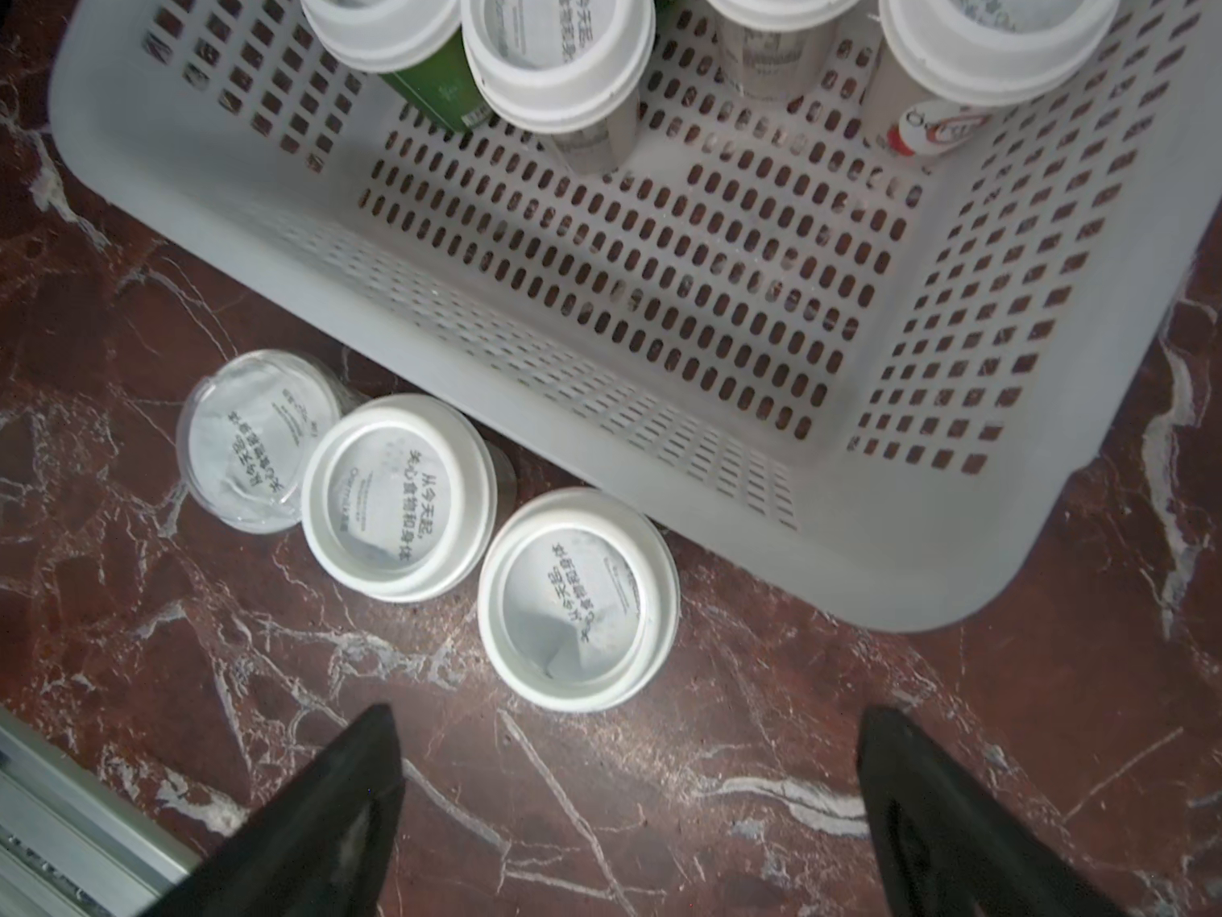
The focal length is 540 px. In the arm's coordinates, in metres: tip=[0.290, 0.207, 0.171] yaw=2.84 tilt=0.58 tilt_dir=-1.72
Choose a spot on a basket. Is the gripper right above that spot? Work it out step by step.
Basket: at (818, 344)
Spot straight below the gripper: (654, 618)
Offset right in the picture ≈ 0.073 m
Offset up in the picture ≈ 0.103 m
Picture right, in the arm's axes = (cos(yaw), sin(yaw)) = (cos(2.84), sin(2.84)) = (-0.955, 0.297)
Picture up, in the arm's axes = (-sin(yaw), cos(yaw)) = (-0.297, -0.955)
Move = offset right × picture right + offset up × picture up = 0.073 × (-0.955, 0.297) + 0.103 × (-0.297, -0.955) = (-0.100, -0.077) m
Goal = tip + move = (0.290, 0.207) + (-0.100, -0.077) = (0.190, 0.130) m
Length of the move = √((-0.100)² + (-0.077)²) = 0.126 m
Lined up (within 0.02 m)? 0.126 ≥ 0.02, so no
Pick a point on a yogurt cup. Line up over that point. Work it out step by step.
Yogurt cup: at (582, 582)
Spot straight below the gripper: (654, 618)
Offset right in the picture ≈ -0.027 m
Offset up in the picture ≈ 0.008 m
Picture right, in the arm's axes = (cos(yaw), sin(yaw)) = (cos(2.84), sin(2.84)) = (-0.955, 0.297)
Picture up, in the arm's axes = (-sin(yaw), cos(yaw)) = (-0.297, -0.955)
Move = offset right × picture right + offset up × picture up = -0.027 × (-0.955, 0.297) + 0.008 × (-0.297, -0.955) = (0.023, -0.016) m
Goal = tip + move = (0.290, 0.207) + (0.023, -0.016) = (0.313, 0.191) m
Length of the move = √(0.023² + (-0.016)²) = 0.028 m
Lined up before the move (within 0.02 m)? 0.028 ≥ 0.02, so no
